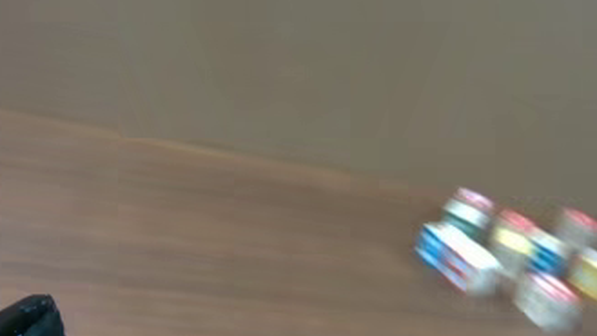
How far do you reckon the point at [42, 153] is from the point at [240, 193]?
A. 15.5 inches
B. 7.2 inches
B

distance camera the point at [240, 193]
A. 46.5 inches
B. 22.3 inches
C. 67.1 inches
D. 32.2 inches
B

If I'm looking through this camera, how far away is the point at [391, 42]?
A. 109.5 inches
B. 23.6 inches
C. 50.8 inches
B

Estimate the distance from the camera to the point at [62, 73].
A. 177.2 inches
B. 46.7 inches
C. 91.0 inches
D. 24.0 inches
D

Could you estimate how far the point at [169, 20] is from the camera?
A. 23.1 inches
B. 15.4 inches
A

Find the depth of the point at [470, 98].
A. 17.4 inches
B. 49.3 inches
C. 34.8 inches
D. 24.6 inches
D

